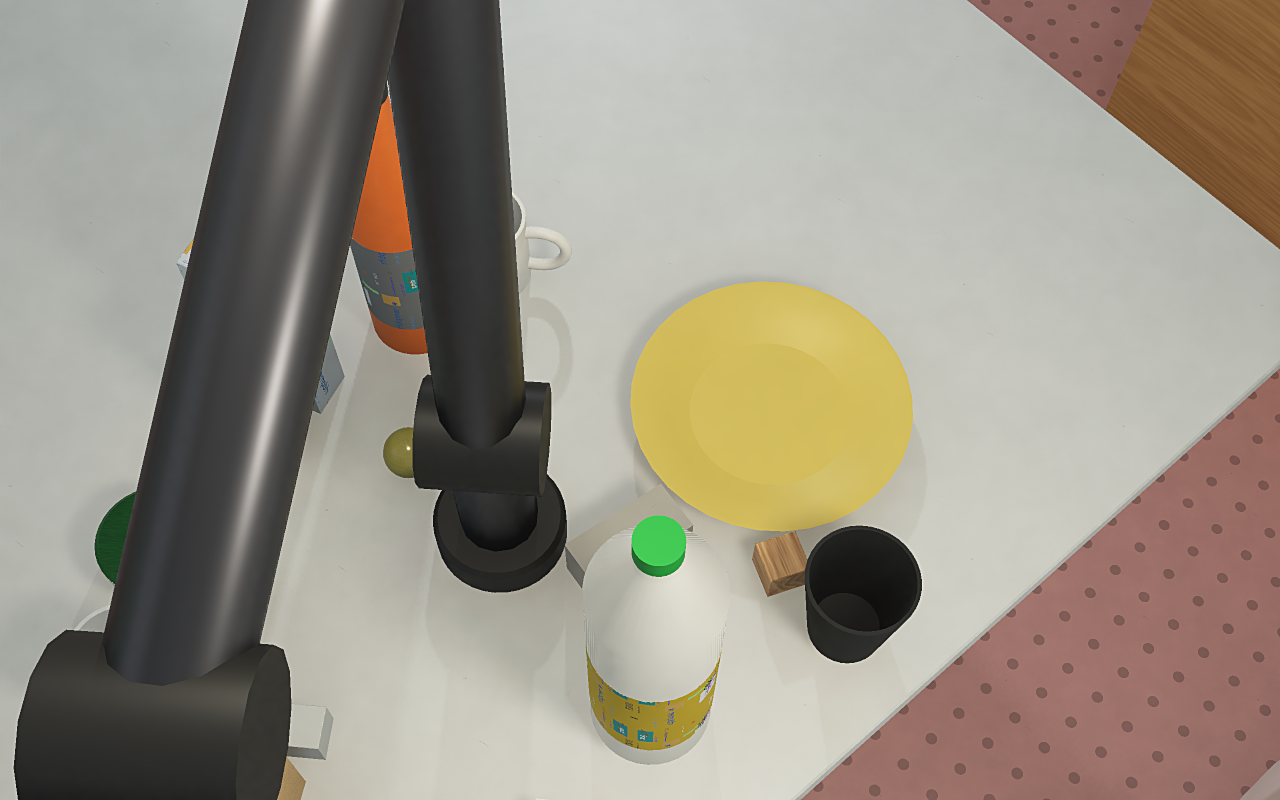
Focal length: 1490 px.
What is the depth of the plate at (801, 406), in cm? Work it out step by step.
True size ≈ 22.3 cm
Edge pixels: (631, 406), (912, 406)
Apparent size = 912 − 631 = 281 px
Depth = focal length × true size / apparent size = 1490 × 22.3 / 281 = 118.2 cm
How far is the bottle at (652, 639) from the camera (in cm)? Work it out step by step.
True size ≈ 8.4 cm
Edge pixels: (585, 628), (720, 651)
Apparent size = √((720 − 585)² + (651 − 628)²) = 137 px
Depth = focal length × true size / apparent size = 1490 × 8.4 / 137 = 91.4 cm
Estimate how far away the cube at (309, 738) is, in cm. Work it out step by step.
True size ≈ 3.5 cm
Edge pixels: (308, 757), (313, 706)
Apparent size = √((313 − 308)² + (757 − 706)²) = 51 px
Depth = focal length × true size / apparent size = 1490 × 3.5 / 51 = 102.3 cm
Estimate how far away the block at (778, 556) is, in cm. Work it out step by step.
True size ≈ 4.0 cm
Edge pixels: (772, 538), (789, 589)
Apparent size = √((789 − 772)² + (589 − 538)²) = 54 px
Depth = focal length × true size / apparent size = 1490 × 4.0 / 54 = 110.4 cm
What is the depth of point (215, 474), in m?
0.558
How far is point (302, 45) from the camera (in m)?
0.560
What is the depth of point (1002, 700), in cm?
185.5
